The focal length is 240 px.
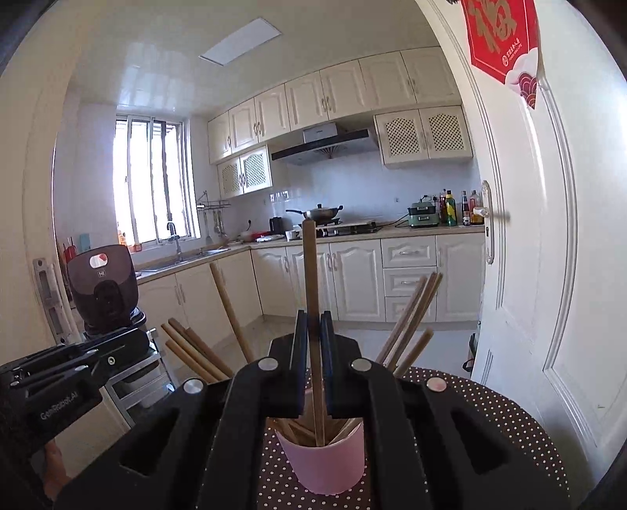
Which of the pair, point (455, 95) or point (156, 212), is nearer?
point (455, 95)

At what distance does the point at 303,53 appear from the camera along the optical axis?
141.3 cm

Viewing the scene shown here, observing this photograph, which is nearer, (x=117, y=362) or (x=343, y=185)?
(x=117, y=362)

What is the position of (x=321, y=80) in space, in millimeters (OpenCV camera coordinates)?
(72, -1496, 1672)

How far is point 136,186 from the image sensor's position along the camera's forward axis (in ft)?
5.56

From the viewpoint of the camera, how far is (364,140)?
1.67m

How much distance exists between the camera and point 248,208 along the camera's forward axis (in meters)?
2.73

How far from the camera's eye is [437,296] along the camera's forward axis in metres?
1.55

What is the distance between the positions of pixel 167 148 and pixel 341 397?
270.9 centimetres

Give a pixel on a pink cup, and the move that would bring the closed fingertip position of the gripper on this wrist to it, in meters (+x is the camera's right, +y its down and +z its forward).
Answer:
(325, 463), offset (0.010, 0.132, 0.014)

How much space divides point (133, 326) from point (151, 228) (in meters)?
1.54

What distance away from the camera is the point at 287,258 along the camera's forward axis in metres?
2.04

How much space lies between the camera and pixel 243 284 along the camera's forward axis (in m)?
2.08

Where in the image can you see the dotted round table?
(506, 416)

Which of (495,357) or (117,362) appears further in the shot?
(117,362)

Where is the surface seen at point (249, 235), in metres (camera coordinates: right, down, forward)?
(-0.699, -0.227, 2.635)

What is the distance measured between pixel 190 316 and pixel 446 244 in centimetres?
184.6

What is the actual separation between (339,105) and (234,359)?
2.14 m

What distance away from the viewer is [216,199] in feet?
8.22
